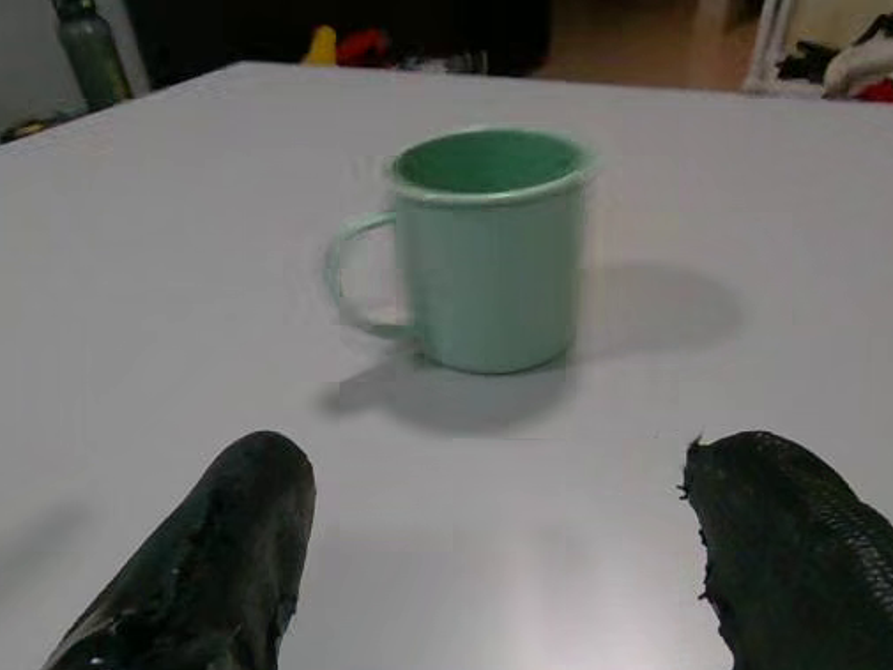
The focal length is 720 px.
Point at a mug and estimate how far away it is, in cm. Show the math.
Location: (490, 246)
Opposite edges: (338, 235), (581, 259)
Span in the image = √((581 − 338)² + (259 − 235)²) = 244 px
True span ≈ 9.8 cm
Distance from the camera = focal length × true span / span in the image = 720 × 9.8 / 244 = 28.9 cm
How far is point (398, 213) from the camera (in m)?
0.28
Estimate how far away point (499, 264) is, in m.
0.27
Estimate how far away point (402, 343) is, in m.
0.32
